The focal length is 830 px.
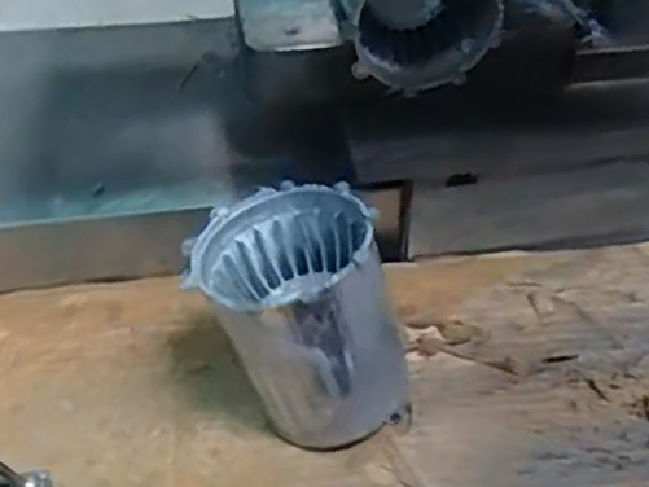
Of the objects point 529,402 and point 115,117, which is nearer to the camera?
point 529,402

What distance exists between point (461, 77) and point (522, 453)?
234mm

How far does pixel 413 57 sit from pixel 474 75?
0.05 meters

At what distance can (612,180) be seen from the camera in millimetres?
554

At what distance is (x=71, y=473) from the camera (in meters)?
0.46

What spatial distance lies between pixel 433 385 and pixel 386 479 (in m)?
0.07

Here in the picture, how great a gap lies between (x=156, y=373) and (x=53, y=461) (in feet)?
0.25

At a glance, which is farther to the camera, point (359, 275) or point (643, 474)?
point (643, 474)

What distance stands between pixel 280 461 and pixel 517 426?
13.5 centimetres

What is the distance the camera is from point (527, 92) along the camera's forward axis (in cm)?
53.5

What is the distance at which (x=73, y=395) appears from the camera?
0.50 meters

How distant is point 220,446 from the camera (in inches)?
18.22

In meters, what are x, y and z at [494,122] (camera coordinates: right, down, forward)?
(0.110, -0.078, 0.533)

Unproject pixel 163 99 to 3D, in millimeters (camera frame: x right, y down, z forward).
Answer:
(-122, -110, 634)

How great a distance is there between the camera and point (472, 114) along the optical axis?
1.737 ft

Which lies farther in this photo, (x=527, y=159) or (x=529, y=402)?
(x=527, y=159)

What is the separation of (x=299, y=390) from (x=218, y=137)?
0.23 m

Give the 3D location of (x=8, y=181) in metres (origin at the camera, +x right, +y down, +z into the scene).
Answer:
(-0.209, -0.041, 0.560)

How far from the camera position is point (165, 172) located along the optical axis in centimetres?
57.3

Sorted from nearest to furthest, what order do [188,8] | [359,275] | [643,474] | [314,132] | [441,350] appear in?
[359,275], [643,474], [441,350], [314,132], [188,8]

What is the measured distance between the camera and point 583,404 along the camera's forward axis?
0.48m

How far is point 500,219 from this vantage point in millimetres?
566

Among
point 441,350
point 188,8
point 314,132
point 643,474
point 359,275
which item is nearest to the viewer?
point 359,275
